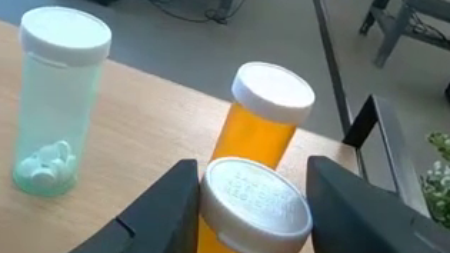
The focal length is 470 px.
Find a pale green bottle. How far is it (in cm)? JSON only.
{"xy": [59, 97], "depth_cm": 14.1}
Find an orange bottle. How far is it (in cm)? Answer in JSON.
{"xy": [240, 233], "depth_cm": 9.4}
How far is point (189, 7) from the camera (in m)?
3.003
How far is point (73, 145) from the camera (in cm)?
15.6
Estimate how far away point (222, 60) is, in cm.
254.3
